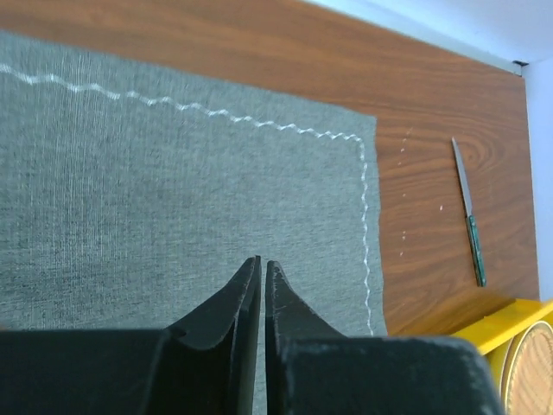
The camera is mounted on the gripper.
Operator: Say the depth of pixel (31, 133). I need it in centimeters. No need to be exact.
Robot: 20 cm from the camera.
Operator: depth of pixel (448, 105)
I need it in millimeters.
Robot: Roughly 480 mm.
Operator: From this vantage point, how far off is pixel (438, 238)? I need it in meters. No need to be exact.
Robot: I'd estimate 0.45 m.
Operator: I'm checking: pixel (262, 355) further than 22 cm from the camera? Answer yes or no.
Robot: yes
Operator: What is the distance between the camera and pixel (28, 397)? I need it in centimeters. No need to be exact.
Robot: 3 cm.
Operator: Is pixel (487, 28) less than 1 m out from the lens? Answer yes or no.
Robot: yes
